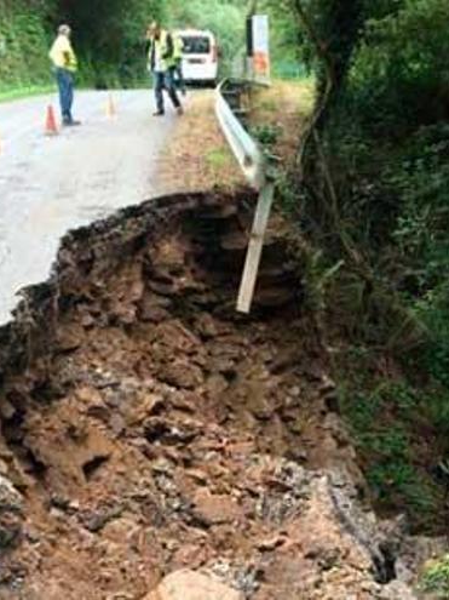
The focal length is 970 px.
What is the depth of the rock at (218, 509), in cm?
642.6
